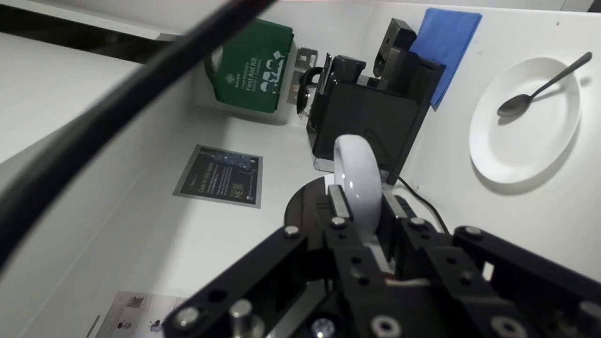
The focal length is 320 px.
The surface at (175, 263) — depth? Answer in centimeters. 62.1
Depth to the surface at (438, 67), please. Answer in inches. 27.7
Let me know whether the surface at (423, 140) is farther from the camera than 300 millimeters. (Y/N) Y
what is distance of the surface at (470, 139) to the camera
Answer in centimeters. 56.0
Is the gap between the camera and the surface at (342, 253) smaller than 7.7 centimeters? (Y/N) N
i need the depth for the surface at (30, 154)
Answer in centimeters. 37.4
